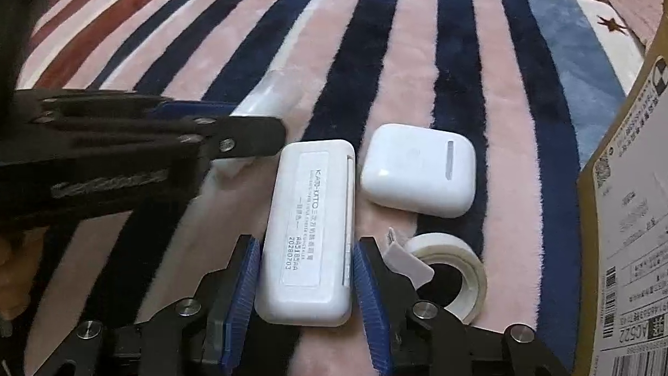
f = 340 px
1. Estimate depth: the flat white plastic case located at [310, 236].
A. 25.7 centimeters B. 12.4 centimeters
B
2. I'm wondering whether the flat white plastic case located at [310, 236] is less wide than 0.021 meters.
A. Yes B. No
B
